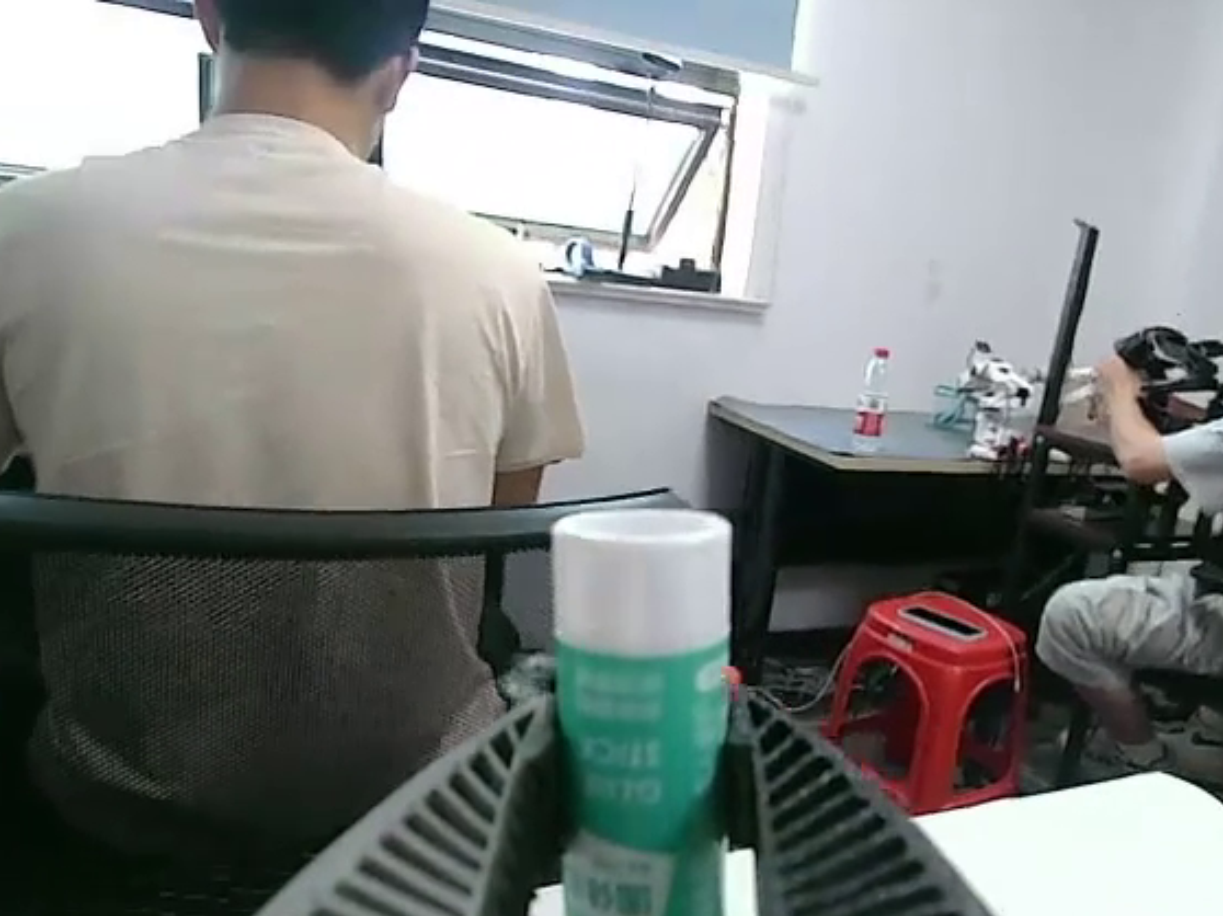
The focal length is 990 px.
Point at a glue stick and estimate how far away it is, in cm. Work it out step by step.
Position in the image: (641, 682)
Endpoints: (573, 780), (717, 780)
Apparent size = 717 - 573 = 144 px
Real size ~ 1.7 cm
Distance = focal length * real size / apparent size = 990 * 1.7 / 144 = 11.7 cm
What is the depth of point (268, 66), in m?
0.660
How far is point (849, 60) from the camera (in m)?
2.261
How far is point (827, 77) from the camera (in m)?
2.254
